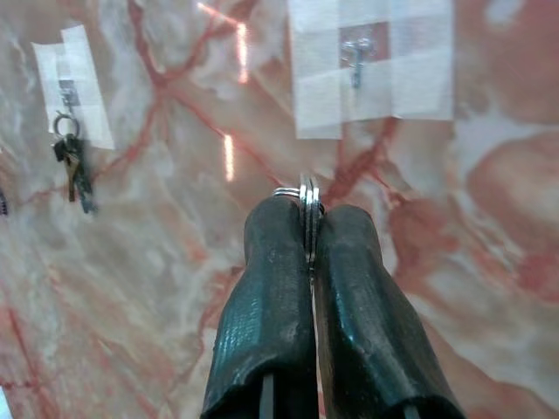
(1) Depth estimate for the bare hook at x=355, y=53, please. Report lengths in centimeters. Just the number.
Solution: 22.6
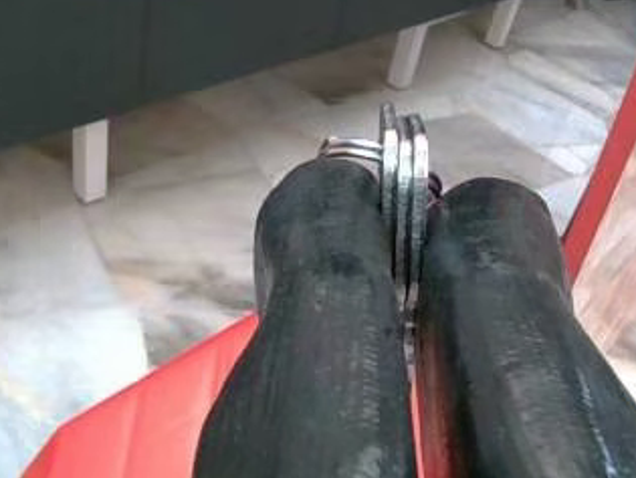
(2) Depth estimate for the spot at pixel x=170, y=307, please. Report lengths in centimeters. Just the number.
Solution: 113.0
